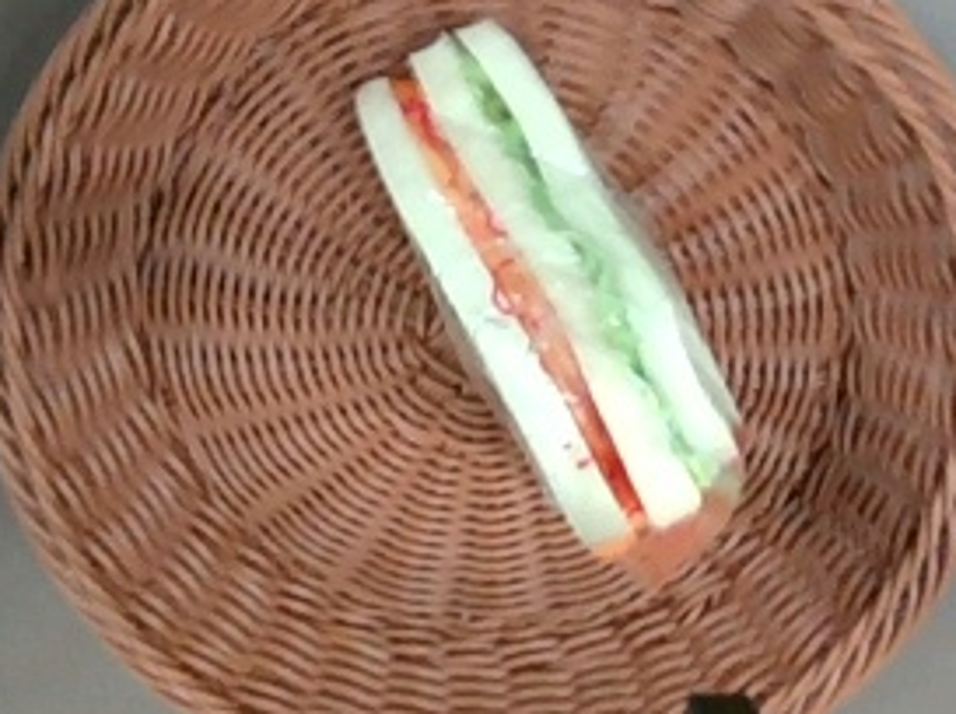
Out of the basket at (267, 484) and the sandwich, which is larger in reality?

The basket.

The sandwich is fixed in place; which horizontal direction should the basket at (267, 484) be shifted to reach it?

Right.

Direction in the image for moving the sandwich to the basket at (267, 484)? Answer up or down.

Down.

